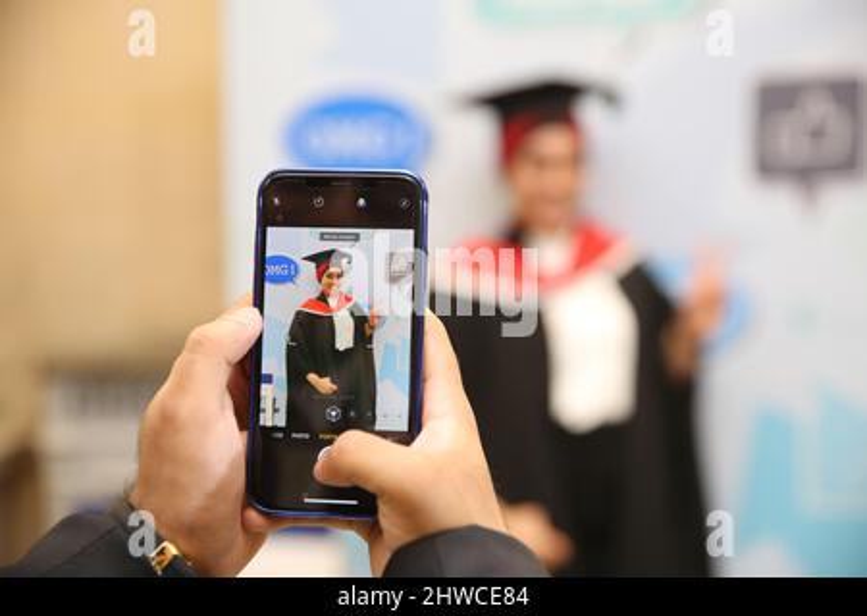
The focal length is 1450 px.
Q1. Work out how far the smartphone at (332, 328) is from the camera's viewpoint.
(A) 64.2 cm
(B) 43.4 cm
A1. (A) 64.2 cm

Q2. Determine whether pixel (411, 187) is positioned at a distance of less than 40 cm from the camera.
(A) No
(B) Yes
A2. (A) No

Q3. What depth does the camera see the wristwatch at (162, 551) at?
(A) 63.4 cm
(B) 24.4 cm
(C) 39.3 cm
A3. (A) 63.4 cm

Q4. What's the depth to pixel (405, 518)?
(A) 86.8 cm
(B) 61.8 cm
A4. (B) 61.8 cm

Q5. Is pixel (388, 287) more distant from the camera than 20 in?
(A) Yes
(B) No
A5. (A) Yes

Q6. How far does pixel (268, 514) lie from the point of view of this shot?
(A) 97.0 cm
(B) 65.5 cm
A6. (B) 65.5 cm

